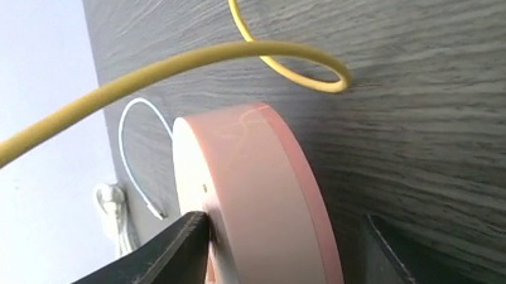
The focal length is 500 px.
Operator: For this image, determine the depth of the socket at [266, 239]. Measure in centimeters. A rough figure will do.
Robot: About 12 cm
